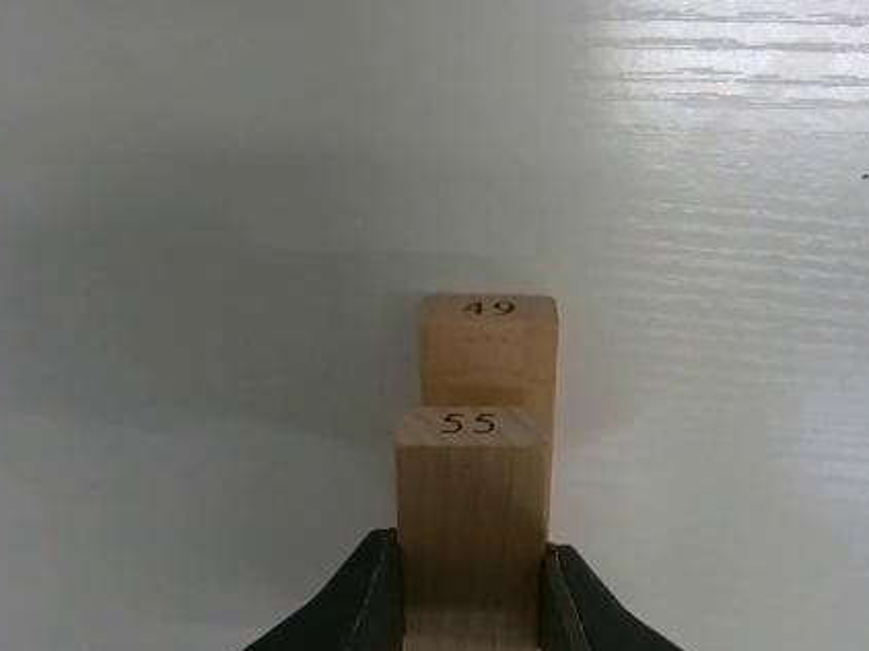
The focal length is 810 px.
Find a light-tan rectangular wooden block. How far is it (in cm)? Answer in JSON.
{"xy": [484, 345], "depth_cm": 14.2}
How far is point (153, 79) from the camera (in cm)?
13.6
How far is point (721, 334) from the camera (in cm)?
15.3
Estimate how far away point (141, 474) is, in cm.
17.2
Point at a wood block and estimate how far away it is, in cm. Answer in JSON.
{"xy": [472, 464], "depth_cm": 12.6}
